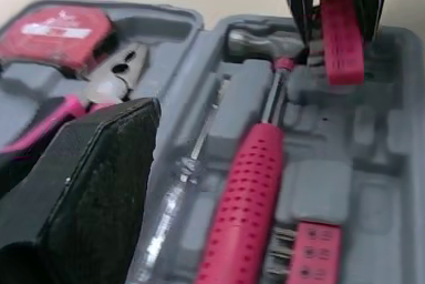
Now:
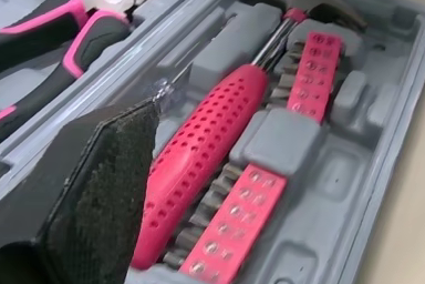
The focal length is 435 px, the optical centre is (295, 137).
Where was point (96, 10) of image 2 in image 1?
[94, 104]
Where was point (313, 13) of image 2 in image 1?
[300, 58]
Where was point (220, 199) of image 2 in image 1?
[284, 263]
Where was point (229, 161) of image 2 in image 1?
[277, 223]
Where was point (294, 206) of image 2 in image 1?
[354, 252]
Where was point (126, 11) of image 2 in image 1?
[123, 98]
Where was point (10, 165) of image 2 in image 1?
out of view
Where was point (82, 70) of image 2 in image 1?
hidden
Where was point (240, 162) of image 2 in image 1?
[290, 222]
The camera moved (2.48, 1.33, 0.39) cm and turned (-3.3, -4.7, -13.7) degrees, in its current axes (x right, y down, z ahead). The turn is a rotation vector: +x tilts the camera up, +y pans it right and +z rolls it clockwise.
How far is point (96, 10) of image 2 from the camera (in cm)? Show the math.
In image 1: (94, 104)
Lens distortion: small
Corrected for the turn = (94, 104) rotated by (3.3, 4.7, 13.7) degrees = (150, 39)
Parallax in x = 150 - 96 = 54 px
Pixels from centre = 150 - 295 = -145 px
Depth = (focal length * move right - pixels from centre * move ahead) / parallax = (435 * 2.48 - (-145) * 0.39) / 54 = (1078.8 - (-56.55)) / 54 = 1135.35 / 54 = 21.0 cm
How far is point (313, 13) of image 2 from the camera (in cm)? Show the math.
In image 1: (300, 58)
Lens distortion: small
Corrected for the turn = (300, 58) rotated by (3.3, 4.7, 13.7) degrees = (358, 39)
Parallax in x = 358 - 313 = 45 px
Pixels from centre = 358 - 295 = 63 px
Depth = (focal length * move right - pixels from centre * move ahead) / parallax = (435 * 2.48 - 63 * 0.39) / 45 = (1078.8 - 24.57) / 45 = 1054.23 / 45 = 23.4 cm
